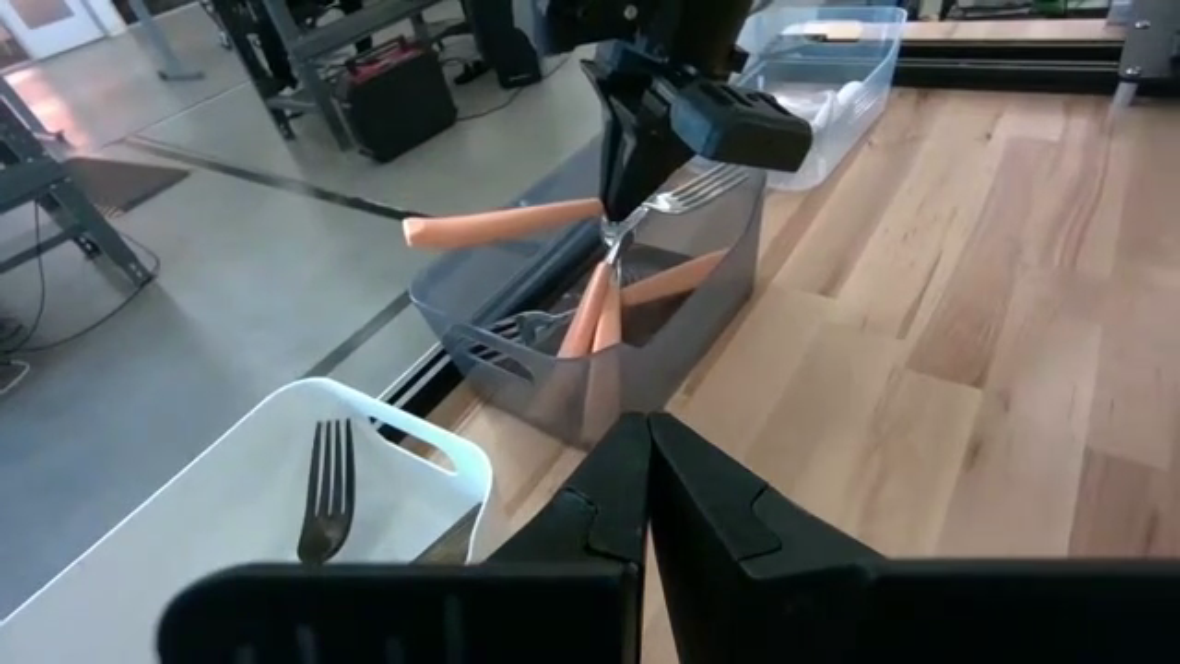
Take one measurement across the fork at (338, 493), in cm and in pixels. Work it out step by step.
Real size ≈ 2.4 cm
Endpoints: (308, 489), (355, 496)
Apparent size = sqrt((355 - 308)^2 + (496 - 489)^2) = 48 px
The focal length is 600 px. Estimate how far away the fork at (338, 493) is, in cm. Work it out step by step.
Depth = focal length * real size / apparent size = 600 * 2.4 / 48 = 30.0 cm
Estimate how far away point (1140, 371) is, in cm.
29.9
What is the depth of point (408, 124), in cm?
297.8
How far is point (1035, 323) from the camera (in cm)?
33.5
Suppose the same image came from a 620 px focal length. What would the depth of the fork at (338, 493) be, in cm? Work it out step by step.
Depth = focal length * real size / apparent size = 620 * 2.4 / 48 = 31.0 cm
